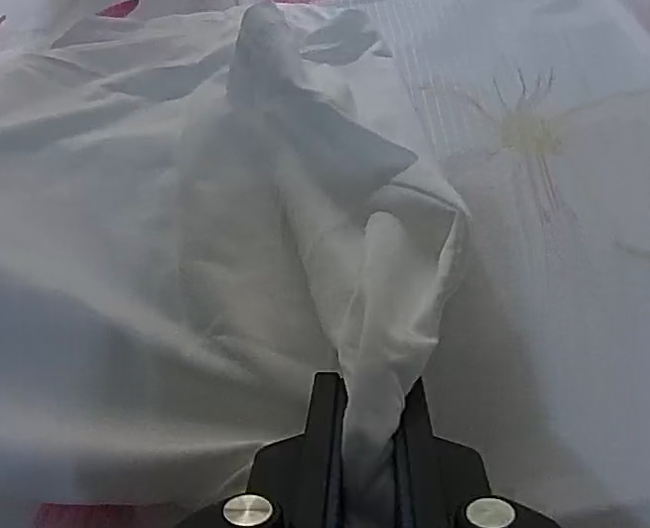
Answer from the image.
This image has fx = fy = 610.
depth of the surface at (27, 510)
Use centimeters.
13.2 cm
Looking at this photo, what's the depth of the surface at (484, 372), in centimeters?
14.0 cm
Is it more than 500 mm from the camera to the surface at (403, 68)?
no
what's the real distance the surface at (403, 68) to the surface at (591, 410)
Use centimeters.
15.1 cm
